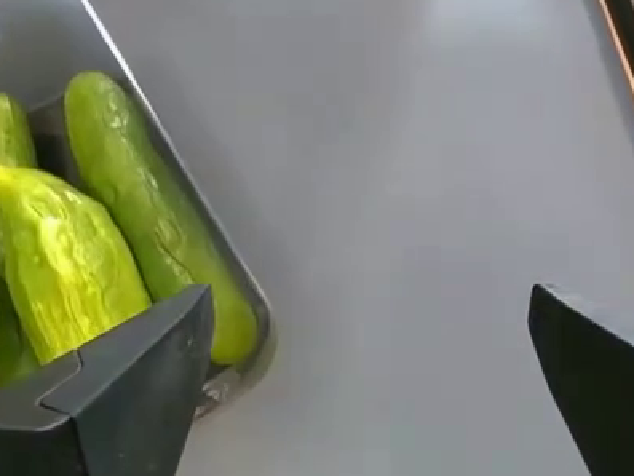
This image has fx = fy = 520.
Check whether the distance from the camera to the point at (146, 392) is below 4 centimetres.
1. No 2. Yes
1. No
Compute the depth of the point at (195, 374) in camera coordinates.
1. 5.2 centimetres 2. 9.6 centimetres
2. 9.6 centimetres
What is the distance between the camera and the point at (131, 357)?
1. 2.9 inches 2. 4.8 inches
1. 2.9 inches
